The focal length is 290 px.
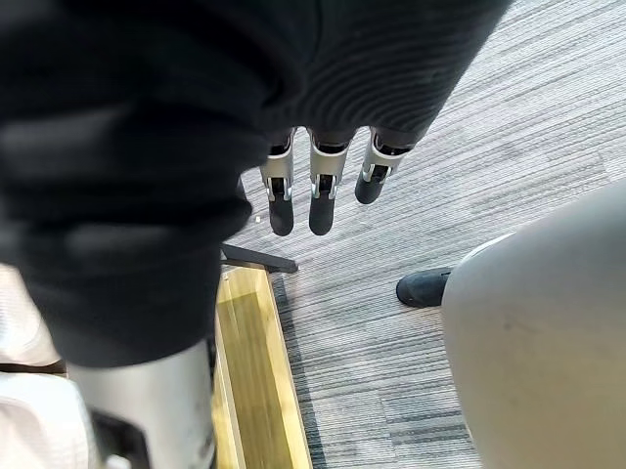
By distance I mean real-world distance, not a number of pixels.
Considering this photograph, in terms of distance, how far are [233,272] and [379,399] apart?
36.5cm

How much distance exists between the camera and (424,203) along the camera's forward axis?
546mm

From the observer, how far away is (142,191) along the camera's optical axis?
4.3 centimetres

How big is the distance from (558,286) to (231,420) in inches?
15.20

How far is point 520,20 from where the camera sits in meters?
0.509

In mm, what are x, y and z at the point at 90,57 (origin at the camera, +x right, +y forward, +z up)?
(-25, 33, 22)

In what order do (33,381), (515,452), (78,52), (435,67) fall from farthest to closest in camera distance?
(33,381) > (515,452) > (435,67) > (78,52)

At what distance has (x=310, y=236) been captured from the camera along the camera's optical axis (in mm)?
631

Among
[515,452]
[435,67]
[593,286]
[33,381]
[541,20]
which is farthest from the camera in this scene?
[541,20]

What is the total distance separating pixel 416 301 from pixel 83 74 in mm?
548

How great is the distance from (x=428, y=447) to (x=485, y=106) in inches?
23.81

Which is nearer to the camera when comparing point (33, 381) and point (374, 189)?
point (374, 189)

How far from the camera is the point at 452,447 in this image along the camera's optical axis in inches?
19.35

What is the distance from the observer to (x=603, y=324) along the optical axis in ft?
0.320

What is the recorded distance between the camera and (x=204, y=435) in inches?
2.57

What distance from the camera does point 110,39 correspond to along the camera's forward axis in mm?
33

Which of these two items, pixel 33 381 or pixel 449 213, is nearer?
pixel 33 381

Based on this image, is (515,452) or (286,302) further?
(286,302)

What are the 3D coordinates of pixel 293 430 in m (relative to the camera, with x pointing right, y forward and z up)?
(-0.018, 0.505, -0.318)

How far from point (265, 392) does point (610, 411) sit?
19.83 inches

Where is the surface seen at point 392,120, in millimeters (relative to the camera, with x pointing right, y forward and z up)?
(25, 83, 35)

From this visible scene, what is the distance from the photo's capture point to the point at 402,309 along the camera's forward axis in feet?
1.789

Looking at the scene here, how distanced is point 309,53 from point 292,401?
55.1 centimetres
